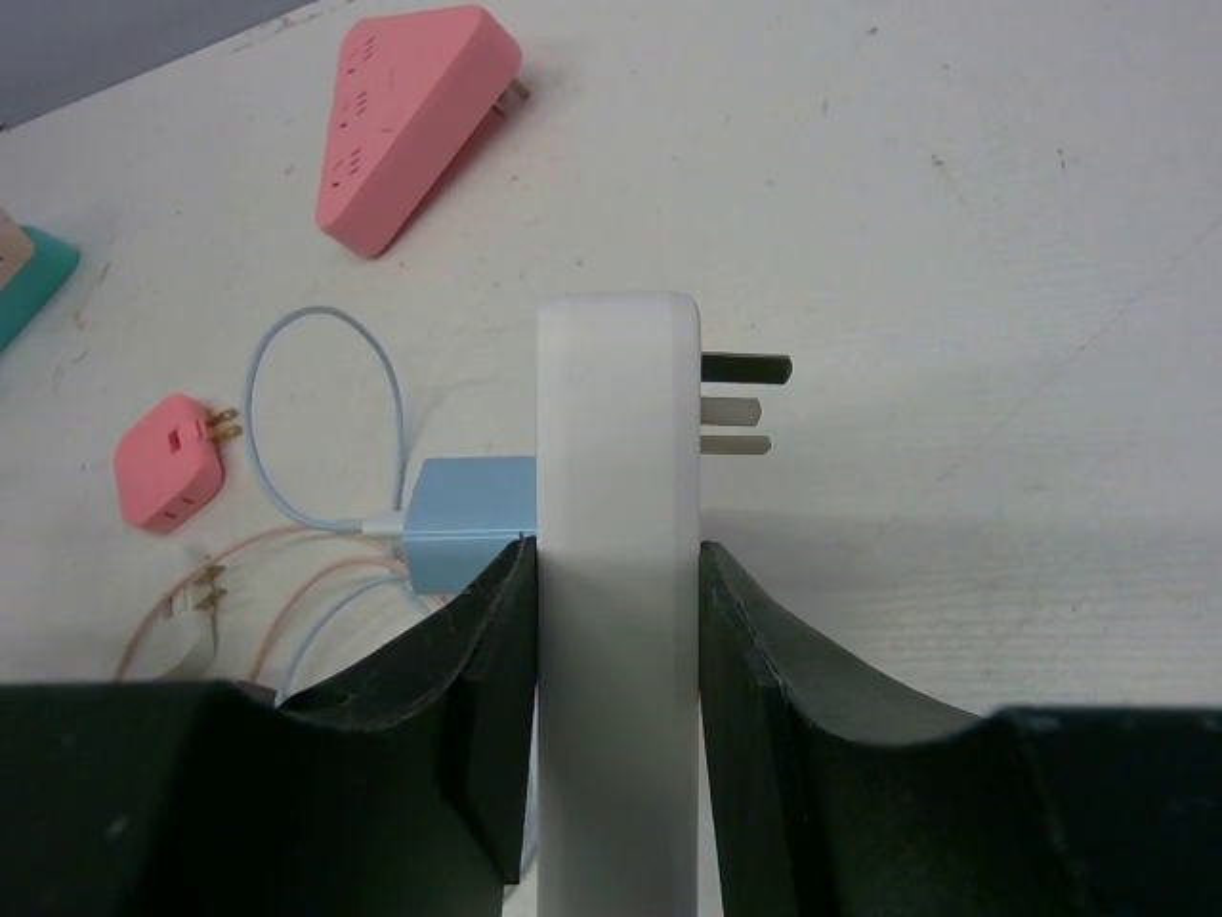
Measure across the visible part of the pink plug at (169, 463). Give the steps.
True span: about 7.1 cm
Edges: (145, 530), (194, 399)
Span in the image = sqrt((194 - 145)^2 + (530 - 399)^2) = 140 px
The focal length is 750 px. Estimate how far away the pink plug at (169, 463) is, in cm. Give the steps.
Distance from the camera = focal length * true span / span in the image = 750 * 7.1 / 140 = 38.0 cm
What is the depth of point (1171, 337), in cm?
23.4
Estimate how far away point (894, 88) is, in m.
0.31
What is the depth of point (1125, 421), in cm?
23.0
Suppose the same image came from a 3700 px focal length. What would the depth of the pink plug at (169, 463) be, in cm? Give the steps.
Distance from the camera = focal length * true span / span in the image = 3700 * 7.1 / 140 = 187.6 cm
